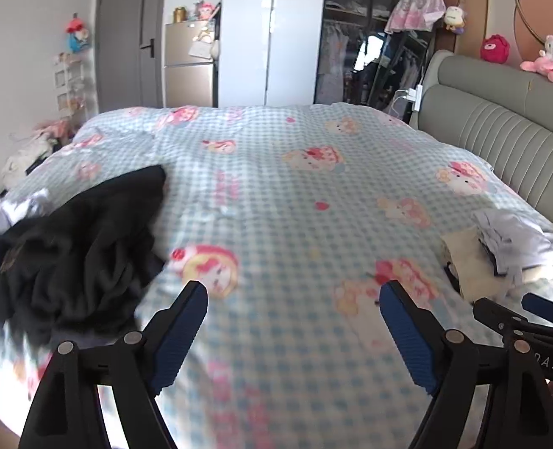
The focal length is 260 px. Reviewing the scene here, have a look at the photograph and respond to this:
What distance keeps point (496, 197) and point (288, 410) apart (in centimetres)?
80.8

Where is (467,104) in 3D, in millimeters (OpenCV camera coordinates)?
(922, -578, 915)

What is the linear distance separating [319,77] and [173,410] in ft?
7.262

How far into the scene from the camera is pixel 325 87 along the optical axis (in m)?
1.913

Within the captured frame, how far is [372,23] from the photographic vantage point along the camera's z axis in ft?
5.161

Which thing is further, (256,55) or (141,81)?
(141,81)

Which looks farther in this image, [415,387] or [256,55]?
[256,55]

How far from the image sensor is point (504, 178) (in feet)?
2.286

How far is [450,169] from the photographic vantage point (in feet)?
2.407

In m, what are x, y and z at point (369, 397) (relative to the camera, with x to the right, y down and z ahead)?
(0.117, 0.228, 0.270)

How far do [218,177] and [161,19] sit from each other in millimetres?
2369

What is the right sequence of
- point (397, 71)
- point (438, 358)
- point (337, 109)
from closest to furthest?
point (438, 358) → point (337, 109) → point (397, 71)

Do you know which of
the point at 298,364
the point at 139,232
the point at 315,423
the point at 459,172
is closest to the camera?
the point at 315,423

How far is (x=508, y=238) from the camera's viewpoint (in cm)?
33.6

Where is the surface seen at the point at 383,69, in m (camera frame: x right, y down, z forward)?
(0.891, -1.313, 1.792)

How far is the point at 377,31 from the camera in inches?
63.31

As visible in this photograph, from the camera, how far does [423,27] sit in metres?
1.108

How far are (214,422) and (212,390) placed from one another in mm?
45

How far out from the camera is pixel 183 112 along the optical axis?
1.068 metres

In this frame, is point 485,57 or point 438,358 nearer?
point 438,358

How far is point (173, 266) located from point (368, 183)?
58.5 cm

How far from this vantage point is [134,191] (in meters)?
0.573

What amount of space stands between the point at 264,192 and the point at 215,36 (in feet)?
5.881
